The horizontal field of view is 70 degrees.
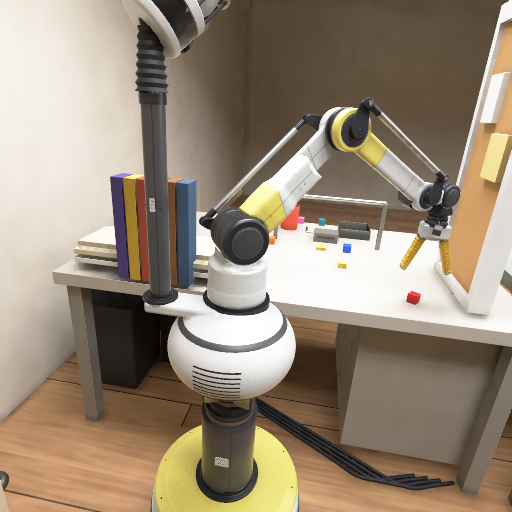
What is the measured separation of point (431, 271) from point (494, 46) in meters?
0.844

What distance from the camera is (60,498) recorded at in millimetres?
1328

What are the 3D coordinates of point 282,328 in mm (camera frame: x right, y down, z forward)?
(67, 182, 922)

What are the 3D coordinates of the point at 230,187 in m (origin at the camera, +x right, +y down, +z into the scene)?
(-0.380, -1.020, 5.468)

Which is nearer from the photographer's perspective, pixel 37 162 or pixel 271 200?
pixel 271 200

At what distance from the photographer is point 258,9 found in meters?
5.332

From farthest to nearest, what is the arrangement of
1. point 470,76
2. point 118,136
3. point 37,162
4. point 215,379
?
1. point 470,76
2. point 118,136
3. point 37,162
4. point 215,379

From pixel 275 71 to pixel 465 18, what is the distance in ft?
8.652

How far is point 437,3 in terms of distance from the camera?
16.238ft

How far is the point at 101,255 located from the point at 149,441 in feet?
2.750

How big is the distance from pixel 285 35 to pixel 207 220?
216.01 inches

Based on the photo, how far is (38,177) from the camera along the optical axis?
1.679m

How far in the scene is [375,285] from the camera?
1404mm

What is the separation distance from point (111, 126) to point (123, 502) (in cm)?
193.0

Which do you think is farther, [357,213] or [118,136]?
[357,213]

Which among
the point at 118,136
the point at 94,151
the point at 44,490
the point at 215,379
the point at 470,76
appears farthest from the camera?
the point at 470,76

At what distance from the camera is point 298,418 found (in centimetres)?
174.2

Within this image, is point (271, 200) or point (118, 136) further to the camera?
point (118, 136)

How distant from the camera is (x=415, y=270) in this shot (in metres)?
1.569

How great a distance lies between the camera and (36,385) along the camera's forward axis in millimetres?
1826

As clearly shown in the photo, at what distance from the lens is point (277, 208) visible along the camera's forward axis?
87.7 centimetres

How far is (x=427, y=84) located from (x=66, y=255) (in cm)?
542.9

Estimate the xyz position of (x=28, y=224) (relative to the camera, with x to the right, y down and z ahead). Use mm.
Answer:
(-1024, -142, 1653)
